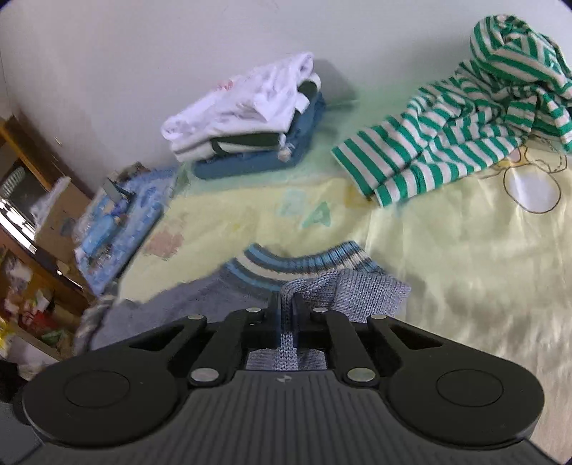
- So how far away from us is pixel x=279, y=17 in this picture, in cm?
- Roughly 35.0 centimeters.
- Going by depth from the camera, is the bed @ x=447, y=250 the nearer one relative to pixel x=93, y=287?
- yes
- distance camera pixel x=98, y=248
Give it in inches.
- I'd say 26.4 inches.
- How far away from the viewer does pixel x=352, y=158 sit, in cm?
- Close to 29.8 centimeters.
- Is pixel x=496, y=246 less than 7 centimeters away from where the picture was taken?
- no
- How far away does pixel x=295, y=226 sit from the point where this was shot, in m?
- It's about 0.300 meters away.
